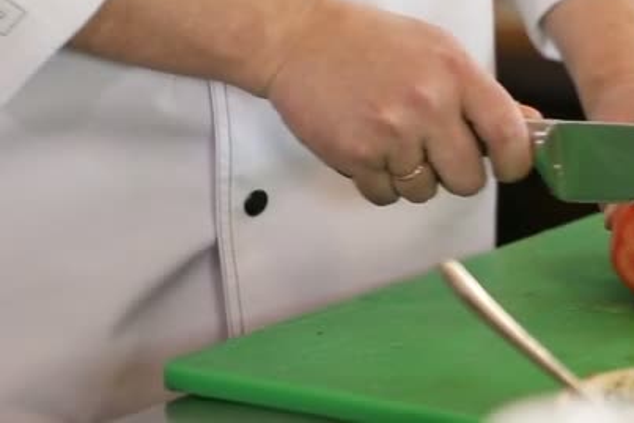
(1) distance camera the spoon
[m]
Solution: 1.21
